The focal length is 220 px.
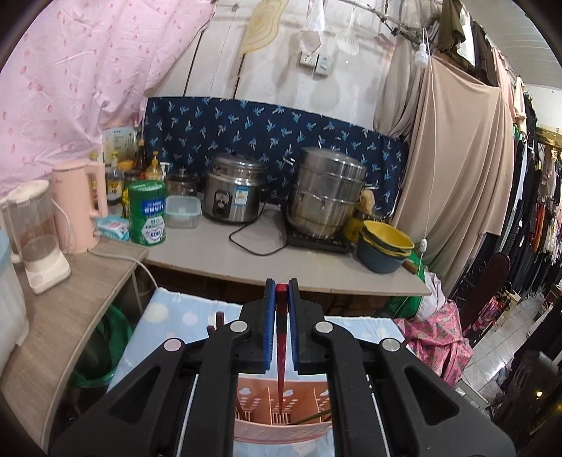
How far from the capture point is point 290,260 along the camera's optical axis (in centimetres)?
72.7

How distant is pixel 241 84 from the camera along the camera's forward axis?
948 millimetres

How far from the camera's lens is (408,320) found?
32.96 inches

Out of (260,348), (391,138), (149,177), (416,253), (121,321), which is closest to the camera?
(260,348)

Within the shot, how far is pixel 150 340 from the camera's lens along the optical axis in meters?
0.33

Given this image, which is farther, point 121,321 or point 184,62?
point 184,62

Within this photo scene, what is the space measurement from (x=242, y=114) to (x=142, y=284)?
2.809ft

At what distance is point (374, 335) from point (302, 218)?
484mm

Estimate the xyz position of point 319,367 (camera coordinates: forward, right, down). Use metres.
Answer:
(0.064, 0.013, 0.049)

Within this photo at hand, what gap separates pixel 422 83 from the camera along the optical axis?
0.79m

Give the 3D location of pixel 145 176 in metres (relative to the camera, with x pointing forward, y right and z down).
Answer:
(0.797, -0.596, -0.226)

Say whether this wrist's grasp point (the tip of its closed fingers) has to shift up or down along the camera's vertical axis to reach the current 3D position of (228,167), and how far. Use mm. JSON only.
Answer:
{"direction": "up", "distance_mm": 263}

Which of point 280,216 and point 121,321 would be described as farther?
point 280,216

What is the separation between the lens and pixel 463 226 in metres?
0.96

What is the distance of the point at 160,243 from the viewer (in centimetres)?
61.8

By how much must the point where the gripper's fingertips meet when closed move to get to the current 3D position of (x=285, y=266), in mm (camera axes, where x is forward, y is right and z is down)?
(560, 11, 88)

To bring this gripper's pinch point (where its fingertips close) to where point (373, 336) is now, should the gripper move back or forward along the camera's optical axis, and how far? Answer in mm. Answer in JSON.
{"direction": "forward", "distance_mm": 370}

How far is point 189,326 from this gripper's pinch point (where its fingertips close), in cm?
37.9

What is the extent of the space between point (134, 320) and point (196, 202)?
20.66 inches

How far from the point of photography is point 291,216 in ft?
2.80

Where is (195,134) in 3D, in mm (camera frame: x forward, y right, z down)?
(955, -435, -469)

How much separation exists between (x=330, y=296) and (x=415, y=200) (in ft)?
2.33

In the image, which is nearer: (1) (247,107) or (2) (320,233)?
(2) (320,233)

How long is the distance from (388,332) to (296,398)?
16.07 inches

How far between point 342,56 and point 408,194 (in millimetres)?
870

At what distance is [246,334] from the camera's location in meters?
0.07

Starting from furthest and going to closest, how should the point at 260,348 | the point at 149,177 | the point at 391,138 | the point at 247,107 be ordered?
the point at 391,138 → the point at 247,107 → the point at 149,177 → the point at 260,348
